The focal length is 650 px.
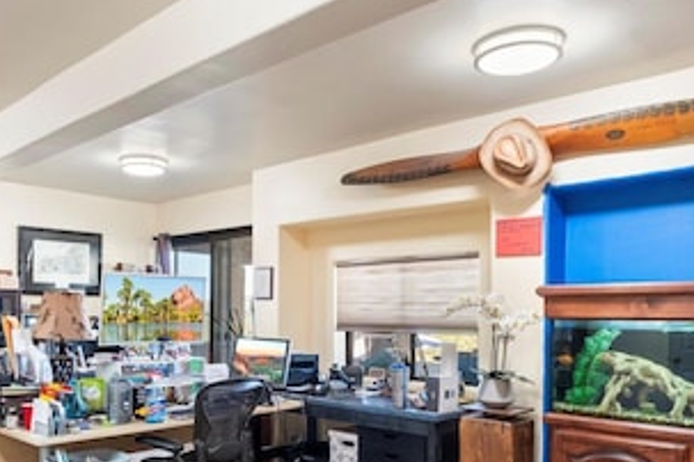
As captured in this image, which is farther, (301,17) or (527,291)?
(527,291)

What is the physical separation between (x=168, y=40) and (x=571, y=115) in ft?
7.34

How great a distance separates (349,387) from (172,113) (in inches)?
86.9

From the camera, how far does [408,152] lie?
449 centimetres

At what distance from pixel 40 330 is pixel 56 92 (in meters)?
1.32

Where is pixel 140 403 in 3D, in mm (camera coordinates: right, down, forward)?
(-1189, 992, 3497)

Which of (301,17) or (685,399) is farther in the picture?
(685,399)

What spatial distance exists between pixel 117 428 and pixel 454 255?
257 centimetres

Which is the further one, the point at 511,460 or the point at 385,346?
the point at 385,346

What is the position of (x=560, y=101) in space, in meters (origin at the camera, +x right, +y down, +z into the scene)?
(1.11, -0.66, 3.89)

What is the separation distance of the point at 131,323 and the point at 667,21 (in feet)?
15.0

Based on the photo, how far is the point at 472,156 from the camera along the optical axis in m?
4.03

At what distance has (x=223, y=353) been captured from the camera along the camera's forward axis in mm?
6235

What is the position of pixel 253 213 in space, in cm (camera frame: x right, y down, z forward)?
(-83, -13, 554)

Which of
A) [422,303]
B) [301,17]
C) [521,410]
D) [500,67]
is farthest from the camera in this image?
[422,303]

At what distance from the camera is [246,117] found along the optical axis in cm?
400

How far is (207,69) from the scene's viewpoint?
256 cm

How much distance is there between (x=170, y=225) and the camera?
6.62 meters

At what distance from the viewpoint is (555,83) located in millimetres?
3663

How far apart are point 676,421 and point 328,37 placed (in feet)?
7.58

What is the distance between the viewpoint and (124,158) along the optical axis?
15.6 ft

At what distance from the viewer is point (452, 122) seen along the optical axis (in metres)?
4.30

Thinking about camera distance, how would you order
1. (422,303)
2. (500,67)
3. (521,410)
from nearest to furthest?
1. (500,67)
2. (521,410)
3. (422,303)
